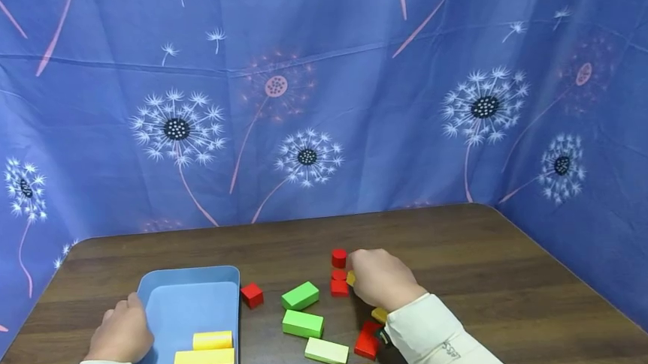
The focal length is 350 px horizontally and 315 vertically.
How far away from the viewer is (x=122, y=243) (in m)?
0.760

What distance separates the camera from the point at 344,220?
87.5 centimetres

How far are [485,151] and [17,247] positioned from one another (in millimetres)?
981

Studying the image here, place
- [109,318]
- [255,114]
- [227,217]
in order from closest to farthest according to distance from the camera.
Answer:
1. [109,318]
2. [255,114]
3. [227,217]

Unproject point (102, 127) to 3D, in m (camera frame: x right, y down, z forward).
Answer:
(-0.418, -0.119, 0.607)

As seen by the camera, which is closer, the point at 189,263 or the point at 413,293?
the point at 413,293

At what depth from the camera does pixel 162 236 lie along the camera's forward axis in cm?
79.6

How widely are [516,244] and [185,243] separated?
2.323ft

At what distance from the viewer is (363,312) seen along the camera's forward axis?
61.3 cm

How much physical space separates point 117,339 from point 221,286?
0.696ft

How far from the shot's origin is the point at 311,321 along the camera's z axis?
54.9 centimetres

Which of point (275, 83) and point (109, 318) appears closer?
point (109, 318)

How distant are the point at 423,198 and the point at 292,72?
48.0 centimetres

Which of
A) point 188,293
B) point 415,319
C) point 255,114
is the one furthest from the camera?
point 255,114

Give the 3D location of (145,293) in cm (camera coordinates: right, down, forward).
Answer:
(-33.4, 23.4, 59.6)

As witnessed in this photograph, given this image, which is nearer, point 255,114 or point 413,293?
point 413,293

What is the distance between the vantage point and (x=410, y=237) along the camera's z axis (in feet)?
2.583

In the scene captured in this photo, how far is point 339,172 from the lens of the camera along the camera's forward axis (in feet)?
2.650

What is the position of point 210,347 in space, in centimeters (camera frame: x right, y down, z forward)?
(-17.1, 28.2, 49.7)

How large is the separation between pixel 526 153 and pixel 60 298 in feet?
3.466

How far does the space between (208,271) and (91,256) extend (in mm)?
319

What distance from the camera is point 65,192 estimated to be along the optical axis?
660 mm

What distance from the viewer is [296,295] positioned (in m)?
0.596
